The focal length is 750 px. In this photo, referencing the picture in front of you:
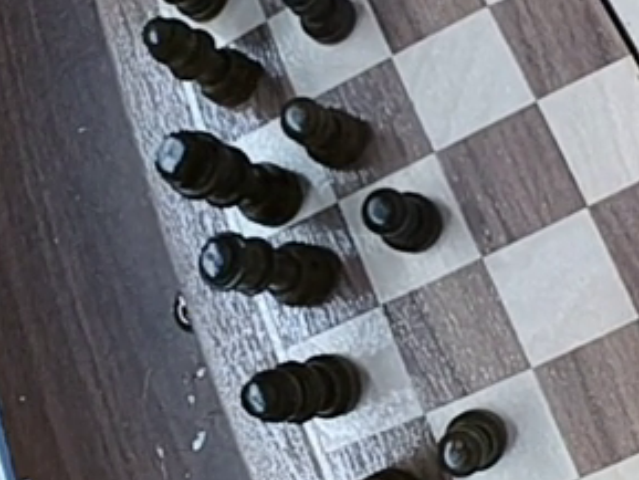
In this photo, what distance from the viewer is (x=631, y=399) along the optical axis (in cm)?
16.8

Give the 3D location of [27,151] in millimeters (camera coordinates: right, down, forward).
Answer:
(-116, -34, 283)

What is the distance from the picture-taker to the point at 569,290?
17.7 centimetres

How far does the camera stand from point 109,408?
255 millimetres

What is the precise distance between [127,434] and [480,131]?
0.515 ft

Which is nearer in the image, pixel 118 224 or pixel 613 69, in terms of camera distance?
pixel 613 69

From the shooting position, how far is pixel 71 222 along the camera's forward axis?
27.0 cm

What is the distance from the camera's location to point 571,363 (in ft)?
0.574

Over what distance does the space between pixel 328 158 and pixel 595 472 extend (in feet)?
0.346

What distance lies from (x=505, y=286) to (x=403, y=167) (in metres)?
0.042

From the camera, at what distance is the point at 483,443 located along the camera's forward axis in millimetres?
174

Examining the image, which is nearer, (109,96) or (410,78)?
(410,78)

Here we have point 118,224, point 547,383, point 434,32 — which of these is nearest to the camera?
point 547,383

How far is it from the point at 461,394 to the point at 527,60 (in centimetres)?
8.8

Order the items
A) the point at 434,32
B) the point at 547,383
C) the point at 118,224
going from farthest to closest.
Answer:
1. the point at 118,224
2. the point at 434,32
3. the point at 547,383

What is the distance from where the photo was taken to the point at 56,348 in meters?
0.267

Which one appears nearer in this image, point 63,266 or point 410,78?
point 410,78

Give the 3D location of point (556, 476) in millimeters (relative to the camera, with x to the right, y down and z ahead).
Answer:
(57, 59, 173)

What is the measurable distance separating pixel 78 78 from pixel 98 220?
0.058m

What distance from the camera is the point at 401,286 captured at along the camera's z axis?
0.194 m

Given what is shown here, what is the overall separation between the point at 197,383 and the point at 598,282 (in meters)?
0.132

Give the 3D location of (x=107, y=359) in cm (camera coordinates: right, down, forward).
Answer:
(-7.5, 4.2, 25.7)

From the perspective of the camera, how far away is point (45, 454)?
10.41 inches
